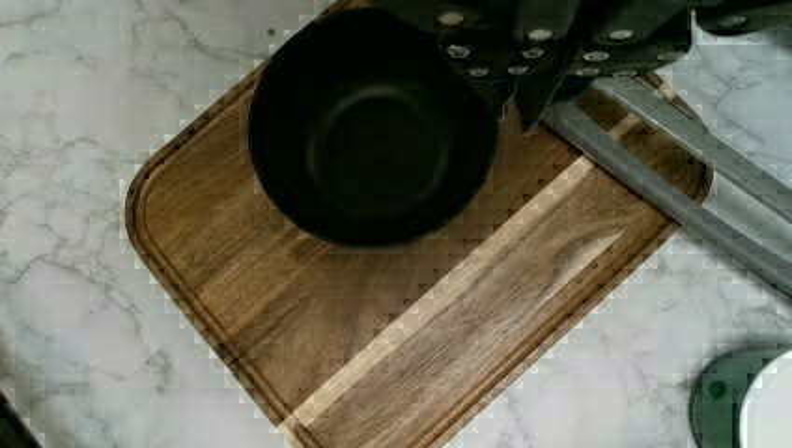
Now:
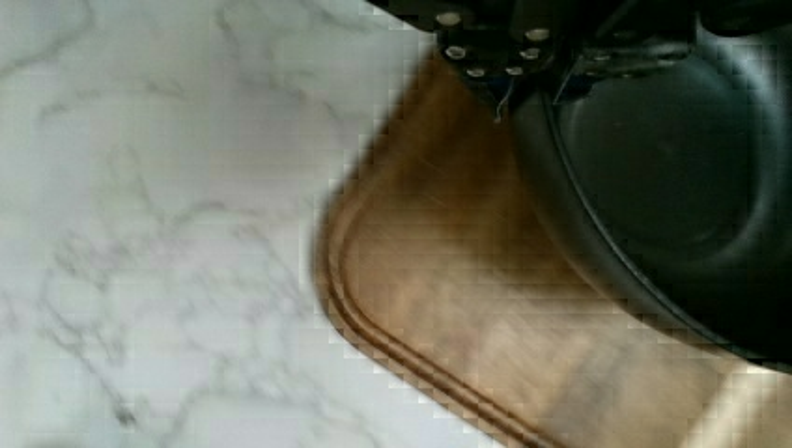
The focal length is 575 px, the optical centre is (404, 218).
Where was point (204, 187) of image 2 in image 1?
[88, 128]
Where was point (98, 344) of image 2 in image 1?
out of view
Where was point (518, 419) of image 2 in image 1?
[222, 326]
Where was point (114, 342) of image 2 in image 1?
[3, 210]
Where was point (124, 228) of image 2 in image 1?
[32, 141]
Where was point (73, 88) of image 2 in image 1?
[34, 48]
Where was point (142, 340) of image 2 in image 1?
[18, 213]
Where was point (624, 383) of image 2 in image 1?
[299, 325]
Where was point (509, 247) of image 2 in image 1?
[254, 215]
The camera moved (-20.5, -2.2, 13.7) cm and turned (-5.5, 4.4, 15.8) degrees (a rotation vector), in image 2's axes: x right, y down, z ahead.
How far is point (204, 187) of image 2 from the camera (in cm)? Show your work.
Same point in image 1: (88, 128)
Lens distortion: small
Corrected for the turn = (88, 128) rotated by (5.5, -4.4, -15.8) degrees = (2, 168)
Disparity in x = 2 - 204 = -202 px
Pixels from centre = 2 - 404 = -402 px
Depth = (focal length * move right - pixels from centre * move ahead) / disparity = (575 * (-20.5) - (-402) * 13.7) / (-202) = (-11787.5 - (-5507.4)) / (-202) = -6280.1 / (-202) = 31.1 cm
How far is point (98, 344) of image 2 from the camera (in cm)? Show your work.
Same point in image 1: out of view, so can't triangulate
Depth ~ 31.1 cm
